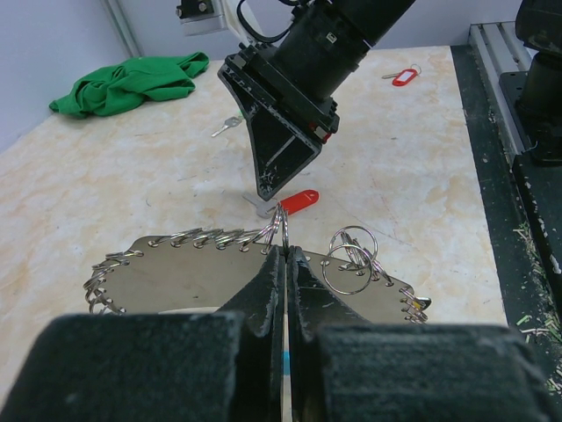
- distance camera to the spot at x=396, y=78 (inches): 20.7
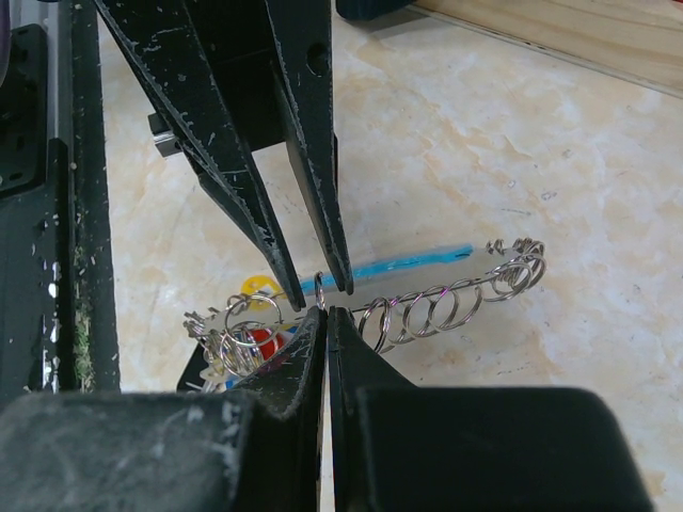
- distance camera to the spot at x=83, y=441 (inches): 1.2
